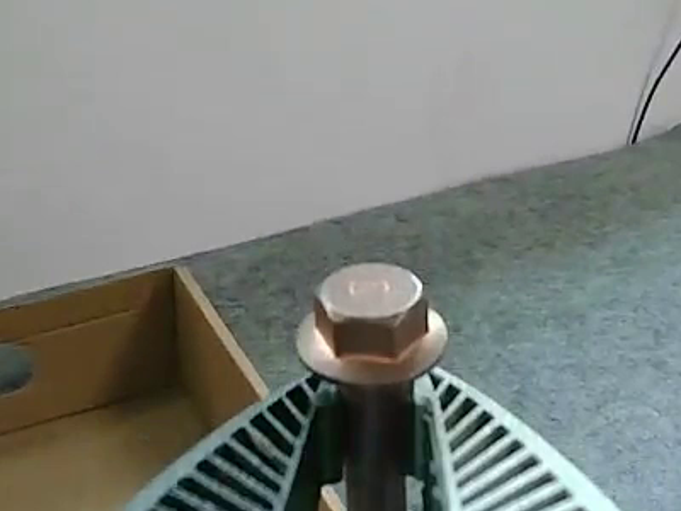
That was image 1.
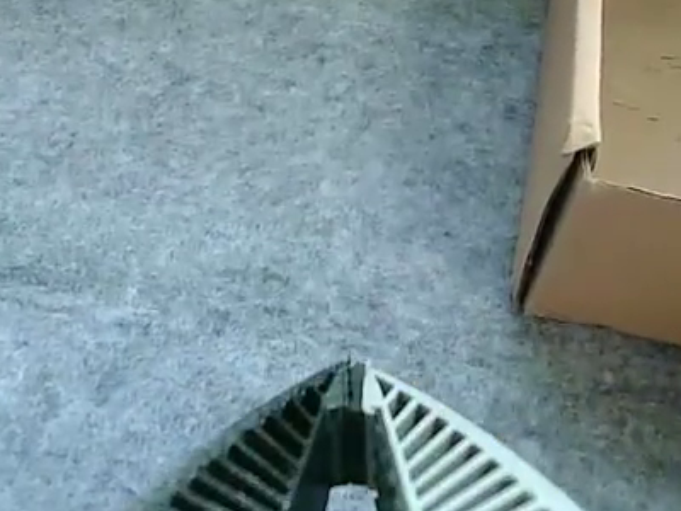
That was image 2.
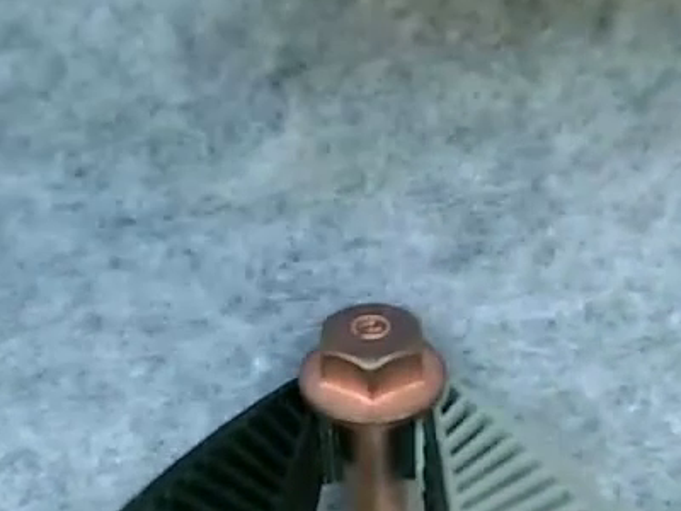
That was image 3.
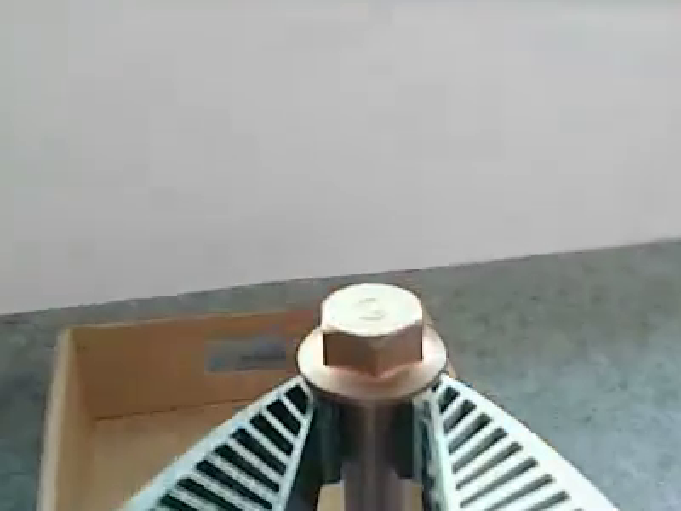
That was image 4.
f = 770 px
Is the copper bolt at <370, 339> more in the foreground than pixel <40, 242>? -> Yes.
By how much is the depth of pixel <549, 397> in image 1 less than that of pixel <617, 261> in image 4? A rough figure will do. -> 233 millimetres.
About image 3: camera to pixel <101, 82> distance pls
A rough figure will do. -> 84 millimetres.
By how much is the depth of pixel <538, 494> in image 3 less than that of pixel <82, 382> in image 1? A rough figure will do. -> 253 millimetres.
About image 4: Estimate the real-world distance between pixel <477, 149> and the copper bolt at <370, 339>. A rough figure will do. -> 403 millimetres.
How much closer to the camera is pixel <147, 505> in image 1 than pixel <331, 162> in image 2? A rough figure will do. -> 124 millimetres.
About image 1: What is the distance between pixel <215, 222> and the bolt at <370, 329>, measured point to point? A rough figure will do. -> 387 millimetres.
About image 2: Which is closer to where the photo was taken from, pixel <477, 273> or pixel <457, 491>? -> Pixel <457, 491>.
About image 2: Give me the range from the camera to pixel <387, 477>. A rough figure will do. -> 106 millimetres.
